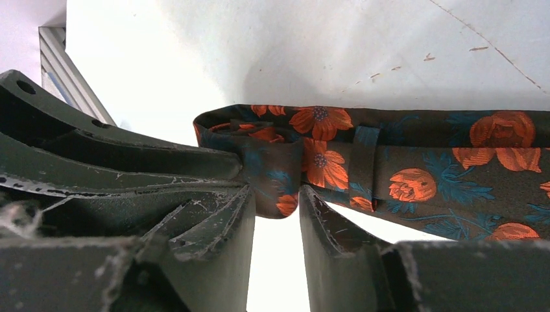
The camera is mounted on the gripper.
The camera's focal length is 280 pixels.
| depth at the fabric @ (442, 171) | 0.131 meters |
| fingertip-to-fabric lateral offset | right by 0.078 meters |
